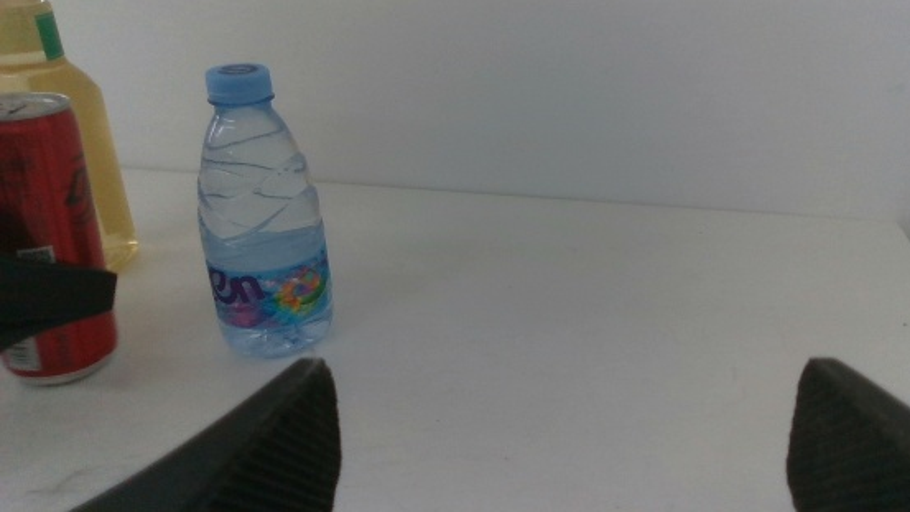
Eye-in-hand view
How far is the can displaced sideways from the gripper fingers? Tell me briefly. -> 25.2 cm left, more or less.
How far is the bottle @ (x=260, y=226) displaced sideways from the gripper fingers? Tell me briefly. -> 15.0 cm left, more or less.
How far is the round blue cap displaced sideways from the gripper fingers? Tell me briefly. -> 15.5 cm left, more or less.
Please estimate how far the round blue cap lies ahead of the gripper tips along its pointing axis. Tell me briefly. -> 27.9 cm from the fingertips.
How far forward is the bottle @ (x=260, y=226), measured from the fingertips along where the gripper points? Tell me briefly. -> About 27.4 cm, forward only.
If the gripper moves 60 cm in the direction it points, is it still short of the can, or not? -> no
